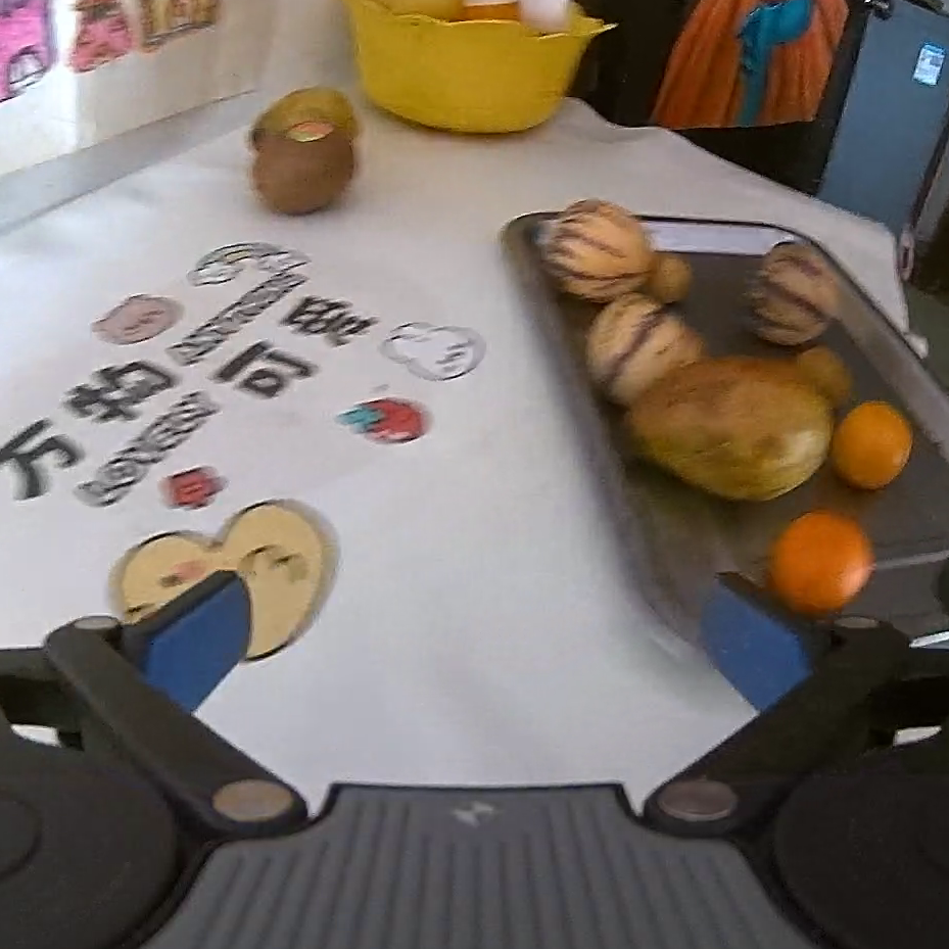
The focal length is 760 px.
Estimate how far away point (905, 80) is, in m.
1.545
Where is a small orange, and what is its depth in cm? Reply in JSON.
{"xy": [822, 557], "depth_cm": 22.0}
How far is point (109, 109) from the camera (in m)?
0.381
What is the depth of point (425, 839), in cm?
5.4
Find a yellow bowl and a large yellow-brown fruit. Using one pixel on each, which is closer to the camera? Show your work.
Yellow bowl: at (487, 78), depth ~ 50.4 cm
Large yellow-brown fruit: at (743, 428), depth ~ 24.3 cm
Compare the depths: 24.3 < 50.4
Answer: large yellow-brown fruit
